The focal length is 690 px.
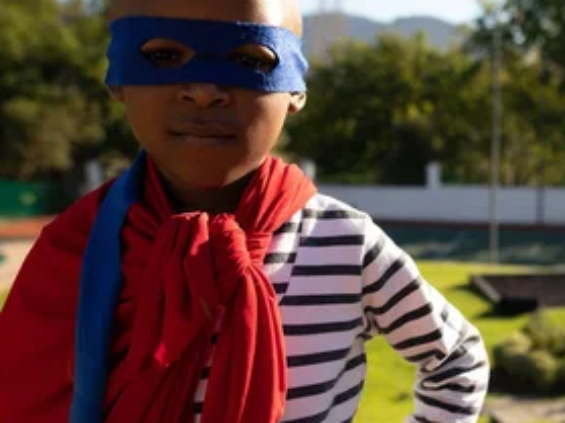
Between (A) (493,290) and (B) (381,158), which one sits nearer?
(A) (493,290)

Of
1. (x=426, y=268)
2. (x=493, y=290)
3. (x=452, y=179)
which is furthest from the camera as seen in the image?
(x=452, y=179)

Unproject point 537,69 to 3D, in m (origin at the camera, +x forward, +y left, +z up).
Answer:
(23.71, -9.05, 5.03)

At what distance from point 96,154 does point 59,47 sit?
4303 millimetres

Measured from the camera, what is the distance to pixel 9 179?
91.5ft

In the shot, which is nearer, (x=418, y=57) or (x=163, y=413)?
(x=163, y=413)

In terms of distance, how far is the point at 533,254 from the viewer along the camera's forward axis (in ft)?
54.9

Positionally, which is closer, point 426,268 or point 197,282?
point 197,282

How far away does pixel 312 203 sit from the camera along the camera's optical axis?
1268 millimetres

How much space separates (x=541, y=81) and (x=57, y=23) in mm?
19567

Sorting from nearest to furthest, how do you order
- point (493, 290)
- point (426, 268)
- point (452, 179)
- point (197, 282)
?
point (197, 282) → point (493, 290) → point (426, 268) → point (452, 179)

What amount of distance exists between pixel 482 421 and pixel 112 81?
4170 millimetres

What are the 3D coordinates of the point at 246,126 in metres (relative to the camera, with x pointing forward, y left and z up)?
(1.13, 0.06, 0.14)

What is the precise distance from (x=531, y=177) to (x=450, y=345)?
27.0 meters

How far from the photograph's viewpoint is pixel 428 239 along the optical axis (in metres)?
19.8

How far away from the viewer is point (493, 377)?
19.7 feet

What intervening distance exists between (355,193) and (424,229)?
12.1ft

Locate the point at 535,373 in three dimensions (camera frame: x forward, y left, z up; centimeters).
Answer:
(575, -220, -141)

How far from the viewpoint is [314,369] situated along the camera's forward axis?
3.90 feet

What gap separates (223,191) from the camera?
1253 mm

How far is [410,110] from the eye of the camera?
26712 mm

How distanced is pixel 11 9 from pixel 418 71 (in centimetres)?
1764

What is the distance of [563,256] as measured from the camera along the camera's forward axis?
16229 mm
